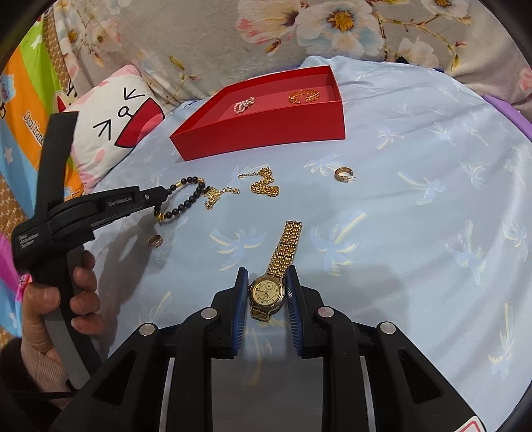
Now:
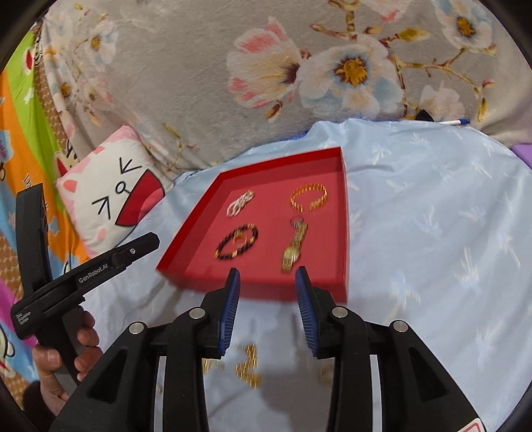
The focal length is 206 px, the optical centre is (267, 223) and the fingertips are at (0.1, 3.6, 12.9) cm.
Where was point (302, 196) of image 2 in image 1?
[299, 96]
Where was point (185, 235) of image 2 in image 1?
[196, 121]
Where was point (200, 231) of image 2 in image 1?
[210, 120]
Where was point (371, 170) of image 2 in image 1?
[355, 84]
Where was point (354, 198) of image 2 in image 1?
[342, 95]
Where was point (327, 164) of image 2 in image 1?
[318, 79]
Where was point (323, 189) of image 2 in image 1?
[316, 91]
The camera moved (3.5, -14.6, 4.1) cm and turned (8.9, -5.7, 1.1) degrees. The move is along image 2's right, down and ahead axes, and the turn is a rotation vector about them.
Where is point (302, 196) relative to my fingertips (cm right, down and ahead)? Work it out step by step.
Match in image 1: (299, 96)
Lens distortion: too large to triangulate
Estimated depth ≈ 32.4 cm
Right of the camera = (x - centre x) * depth / focal length = (302 - 267) * 32.4 / 206 = 5.5 cm
Down from the camera = (y - centre y) * depth / focal length = (196 - 223) * 32.4 / 206 = -4.2 cm
From the fingertips = (right, down, depth) - fingertips = (5.5, -4.2, 32.4) - (0.1, 3.6, 12.9) = (5.4, -7.8, 19.5) cm
If I closed now, would that point be between the fingertips? no
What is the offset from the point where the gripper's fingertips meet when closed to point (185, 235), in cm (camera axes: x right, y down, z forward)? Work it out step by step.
Match in image 1: (196, 121)
Lens distortion: too large to triangulate
Estimated depth ≈ 31.0 cm
Right of the camera ≈ -13.0 cm
Down from the camera ≈ 1.9 cm
From the fingertips = (right, down, depth) - fingertips = (-13.0, 1.9, 31.0) - (0.1, 3.6, 12.9) = (-13.1, -1.7, 18.1) cm
If I closed now, would that point be between the fingertips? no
